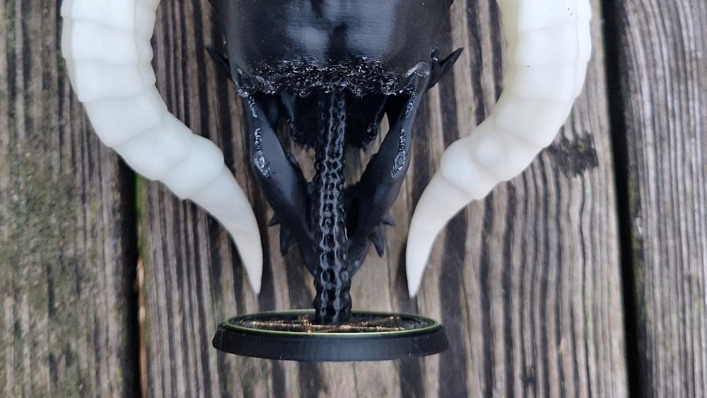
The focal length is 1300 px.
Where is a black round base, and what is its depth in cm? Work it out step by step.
Position in the image: (329, 338)
Edges: (212, 338), (446, 338)
Apparent span = 446 − 212 = 234 px
Real span ≈ 5.7 cm
Distance = focal length × real span ÷ apparent span = 1300 × 5.7 ÷ 234 = 31.7 cm
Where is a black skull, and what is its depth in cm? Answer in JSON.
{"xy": [332, 49], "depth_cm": 32.3}
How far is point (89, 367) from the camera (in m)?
0.403
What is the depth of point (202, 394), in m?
0.404
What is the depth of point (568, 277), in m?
0.410
